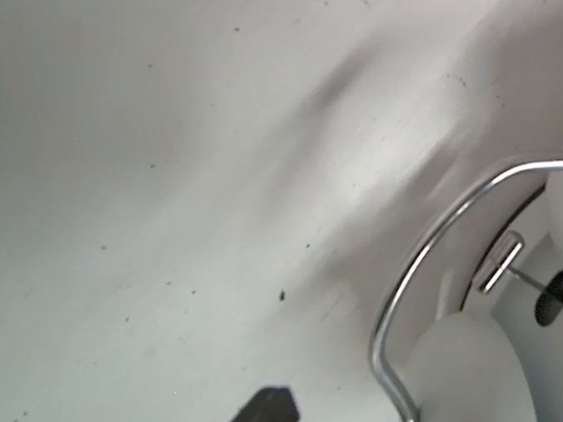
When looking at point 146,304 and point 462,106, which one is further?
point 146,304

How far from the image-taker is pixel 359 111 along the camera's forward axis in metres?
0.132

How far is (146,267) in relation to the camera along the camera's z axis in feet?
0.489

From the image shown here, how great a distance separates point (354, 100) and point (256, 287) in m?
0.050

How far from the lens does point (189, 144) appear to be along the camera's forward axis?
0.445 ft

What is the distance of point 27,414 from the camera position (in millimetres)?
165

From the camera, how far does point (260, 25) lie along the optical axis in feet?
0.405

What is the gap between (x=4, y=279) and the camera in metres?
0.149

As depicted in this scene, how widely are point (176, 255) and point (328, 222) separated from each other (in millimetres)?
34

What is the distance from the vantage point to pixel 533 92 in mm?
130

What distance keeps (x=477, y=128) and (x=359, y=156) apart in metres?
0.030

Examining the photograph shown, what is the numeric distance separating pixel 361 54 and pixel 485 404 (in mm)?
76

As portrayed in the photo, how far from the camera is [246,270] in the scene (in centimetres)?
15.0

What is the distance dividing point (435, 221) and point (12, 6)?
0.099m

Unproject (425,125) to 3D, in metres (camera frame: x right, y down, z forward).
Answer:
(0.034, -0.019, 0.134)

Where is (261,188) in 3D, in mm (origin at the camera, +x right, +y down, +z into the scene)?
(-4, -5, 141)

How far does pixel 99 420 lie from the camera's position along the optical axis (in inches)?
6.58

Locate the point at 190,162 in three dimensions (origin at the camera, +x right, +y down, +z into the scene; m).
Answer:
(-0.019, -0.011, 0.138)

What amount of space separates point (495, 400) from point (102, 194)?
9.3 centimetres

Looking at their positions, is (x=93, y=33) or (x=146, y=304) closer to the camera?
(x=93, y=33)
